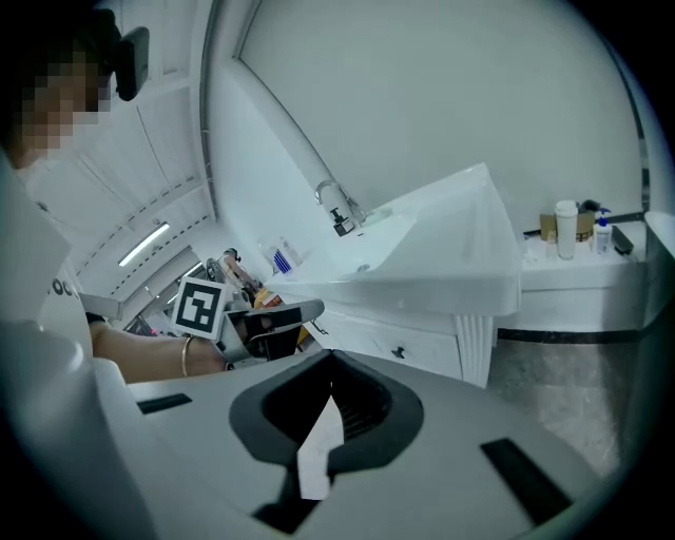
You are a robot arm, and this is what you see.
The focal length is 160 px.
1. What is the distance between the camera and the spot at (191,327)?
13.9 centimeters.
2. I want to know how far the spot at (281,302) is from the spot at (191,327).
115.2 centimeters.
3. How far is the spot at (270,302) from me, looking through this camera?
119.1 centimeters.
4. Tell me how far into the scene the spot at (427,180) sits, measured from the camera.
61.3 centimeters.
